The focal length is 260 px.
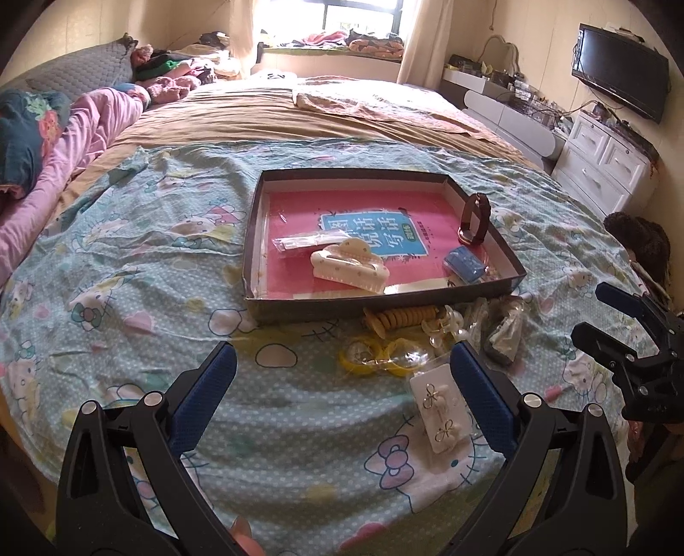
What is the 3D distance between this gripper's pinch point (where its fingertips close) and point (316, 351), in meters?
0.093

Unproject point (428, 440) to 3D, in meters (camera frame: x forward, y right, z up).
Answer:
(0.163, 0.066, -0.128)

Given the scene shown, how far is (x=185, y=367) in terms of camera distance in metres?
0.180

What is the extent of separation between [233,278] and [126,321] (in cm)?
12.6

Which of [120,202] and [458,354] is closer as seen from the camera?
[458,354]

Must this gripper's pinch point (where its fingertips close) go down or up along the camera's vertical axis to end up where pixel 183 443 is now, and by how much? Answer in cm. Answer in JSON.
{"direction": "down", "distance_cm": 1.9}

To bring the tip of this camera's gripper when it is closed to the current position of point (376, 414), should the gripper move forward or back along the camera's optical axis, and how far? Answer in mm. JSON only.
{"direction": "forward", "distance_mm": 43}

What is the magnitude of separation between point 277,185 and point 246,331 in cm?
23.1

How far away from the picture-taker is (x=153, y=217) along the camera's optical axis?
0.318m

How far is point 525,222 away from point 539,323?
229 mm

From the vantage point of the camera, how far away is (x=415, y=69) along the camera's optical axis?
2.037 m

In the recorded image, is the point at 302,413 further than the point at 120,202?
No

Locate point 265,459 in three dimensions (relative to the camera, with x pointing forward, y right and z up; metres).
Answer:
(0.146, -0.054, -0.132)

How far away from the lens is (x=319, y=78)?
125.8cm

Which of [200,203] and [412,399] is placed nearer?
[412,399]

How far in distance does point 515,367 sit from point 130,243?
1.617ft

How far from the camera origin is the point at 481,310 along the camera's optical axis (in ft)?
0.778

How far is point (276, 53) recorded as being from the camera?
193.3 cm

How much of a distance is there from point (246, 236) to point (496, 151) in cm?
81.0

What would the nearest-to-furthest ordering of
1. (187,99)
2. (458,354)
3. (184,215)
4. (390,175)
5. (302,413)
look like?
(458,354) → (302,413) → (184,215) → (390,175) → (187,99)

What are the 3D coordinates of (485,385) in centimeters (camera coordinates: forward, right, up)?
(7.8, 5.1, -4.0)

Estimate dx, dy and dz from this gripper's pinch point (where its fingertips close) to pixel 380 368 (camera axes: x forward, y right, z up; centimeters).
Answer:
(6.8, 3.1, -4.1)

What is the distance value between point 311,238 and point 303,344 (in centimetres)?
11.4

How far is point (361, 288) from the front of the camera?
25.8 cm

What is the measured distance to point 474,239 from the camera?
31.4 cm

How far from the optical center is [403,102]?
3.210 ft

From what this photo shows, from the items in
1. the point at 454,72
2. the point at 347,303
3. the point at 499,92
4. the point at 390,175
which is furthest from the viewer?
the point at 454,72
